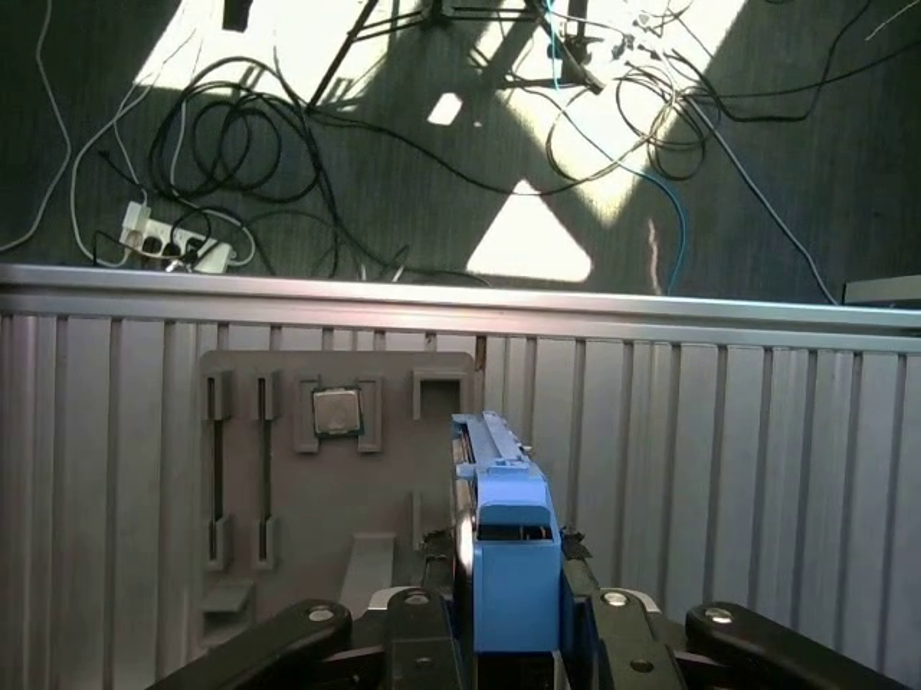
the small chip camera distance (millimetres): 421
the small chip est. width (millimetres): 34
